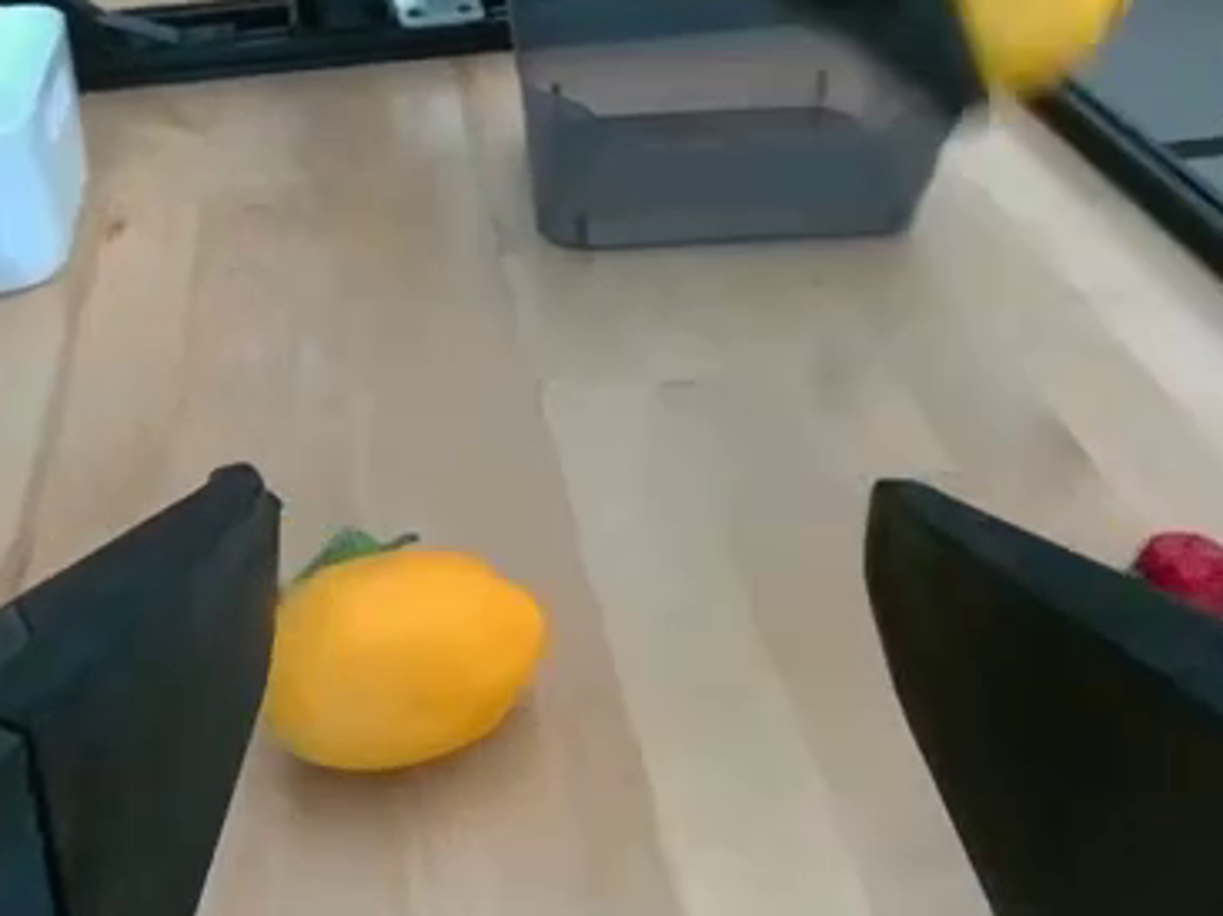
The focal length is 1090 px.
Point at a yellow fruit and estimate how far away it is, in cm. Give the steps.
Position in the image: (409, 636)
Opposite edges: (385, 767), (425, 550)
Size in pixels = sqrt((425 - 385)^2 + (767 - 550)^2) = 221 px
Physical size ≈ 5.7 cm
Depth = focal length * physical size / size in pixels = 1090 * 5.7 / 221 = 28.1 cm
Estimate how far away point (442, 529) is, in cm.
37.3
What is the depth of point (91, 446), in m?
0.411
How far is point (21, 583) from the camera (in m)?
0.361
